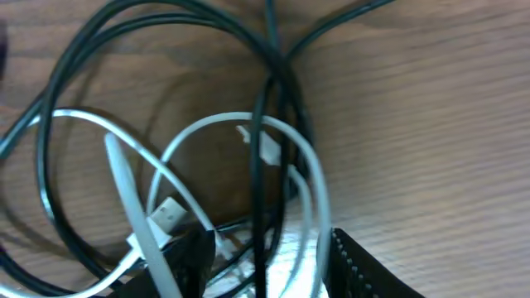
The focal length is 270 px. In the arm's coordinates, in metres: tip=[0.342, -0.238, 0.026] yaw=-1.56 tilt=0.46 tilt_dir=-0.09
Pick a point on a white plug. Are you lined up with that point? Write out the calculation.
White plug: at (269, 147)
Where the gripper would land: (261, 226)
Gap right in the image ≈ 0.003 m
Gap up in the image ≈ 0.034 m
Image right, in the arm's axes = (cos(yaw), sin(yaw)) = (cos(-1.56), sin(-1.56)) = (0.011, -1.000)
Image up, in the arm's axes = (-sin(yaw), cos(yaw)) = (1.000, 0.011)
Move = gap right × image right + gap up × image up = 0.003 × (0.011, -1.000) + 0.034 × (1.000, 0.011) = (0.034, -0.003) m
Goal = tip + move = (0.342, -0.238) + (0.034, -0.003) = (0.376, -0.241) m
Distance to move = √(0.034² + (-0.003)²) = 0.034 m
Lined up (within 0.02 m)? 0.034 ≥ 0.02, so no
